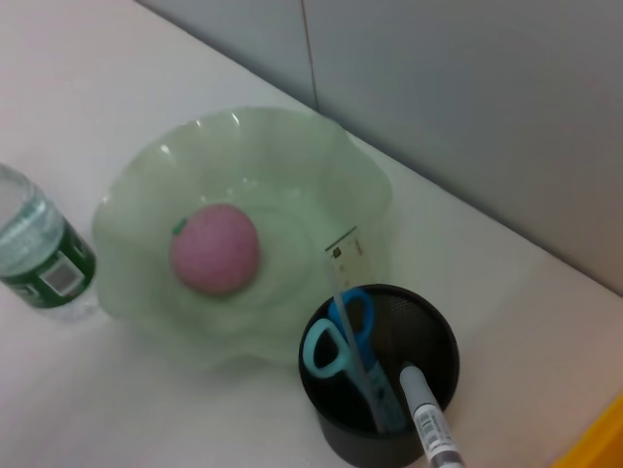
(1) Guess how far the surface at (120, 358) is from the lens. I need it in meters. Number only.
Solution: 0.430
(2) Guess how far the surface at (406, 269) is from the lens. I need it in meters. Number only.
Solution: 0.447
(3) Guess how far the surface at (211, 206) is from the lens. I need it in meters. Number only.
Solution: 0.427
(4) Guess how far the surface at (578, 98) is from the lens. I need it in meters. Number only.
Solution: 0.338
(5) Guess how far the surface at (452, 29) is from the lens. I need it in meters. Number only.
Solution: 0.369
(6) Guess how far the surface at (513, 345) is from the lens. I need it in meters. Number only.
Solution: 0.410
